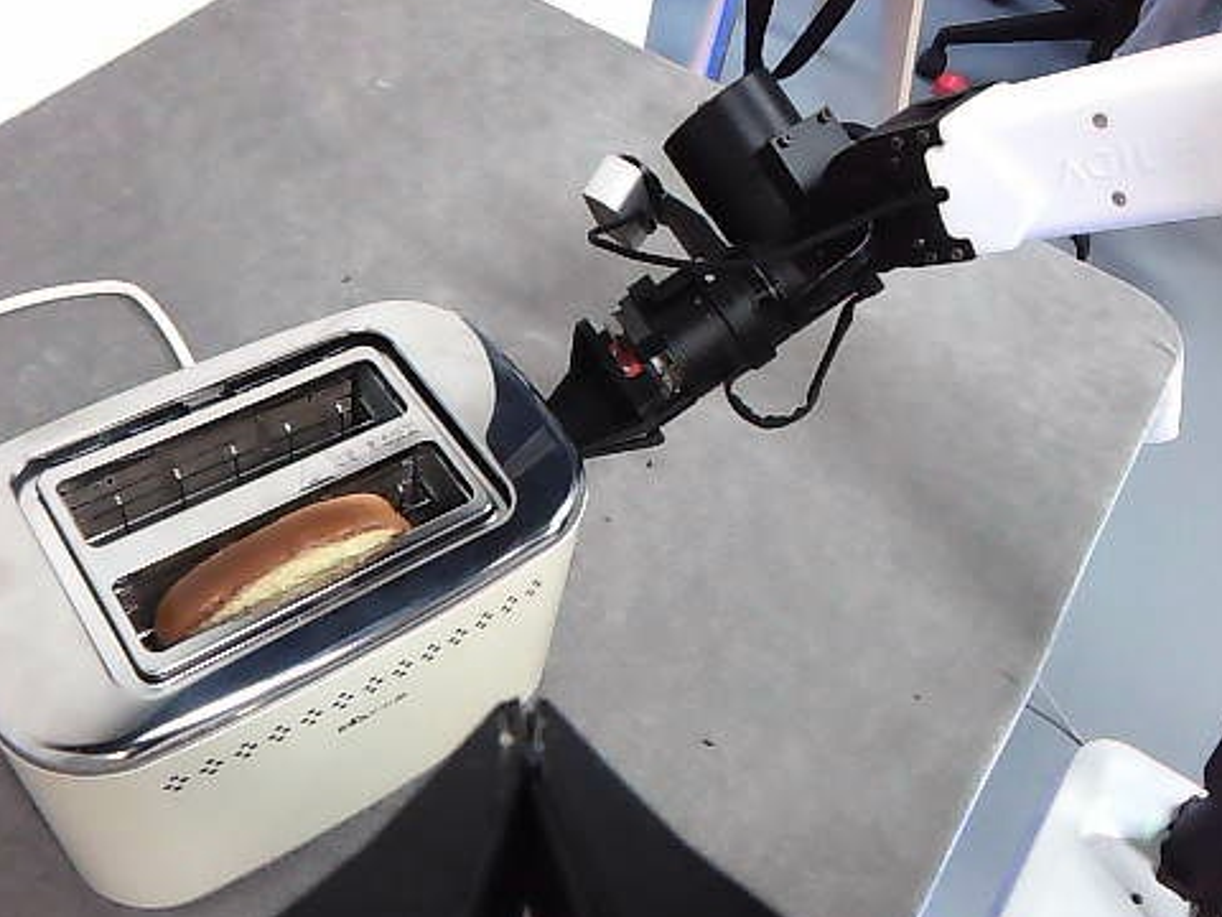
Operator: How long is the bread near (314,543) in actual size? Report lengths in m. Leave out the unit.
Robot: 0.098
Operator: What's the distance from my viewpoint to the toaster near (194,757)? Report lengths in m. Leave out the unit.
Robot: 0.407
